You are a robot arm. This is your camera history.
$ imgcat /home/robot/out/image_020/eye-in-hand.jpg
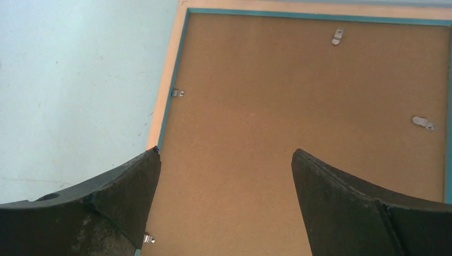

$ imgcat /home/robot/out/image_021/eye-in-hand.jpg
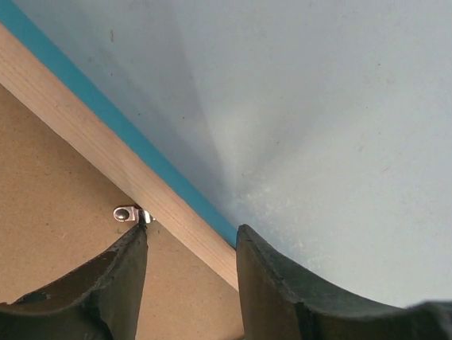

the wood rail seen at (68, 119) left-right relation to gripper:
left
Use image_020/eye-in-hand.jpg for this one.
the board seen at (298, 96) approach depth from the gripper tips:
11.6 centimetres
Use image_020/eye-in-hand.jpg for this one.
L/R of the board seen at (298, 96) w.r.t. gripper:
right
